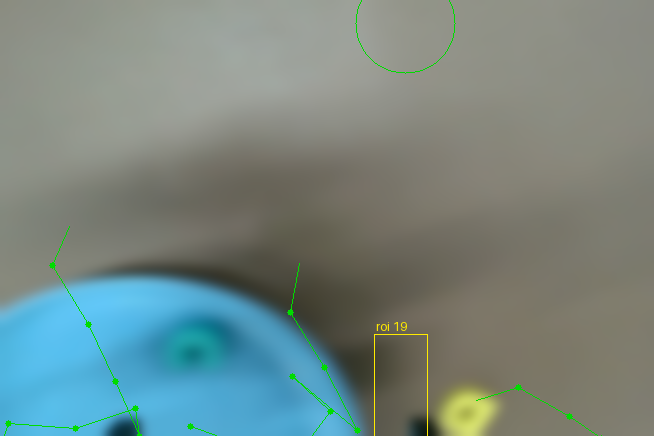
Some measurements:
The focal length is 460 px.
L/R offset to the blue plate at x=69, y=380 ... Left by 10 centimetres
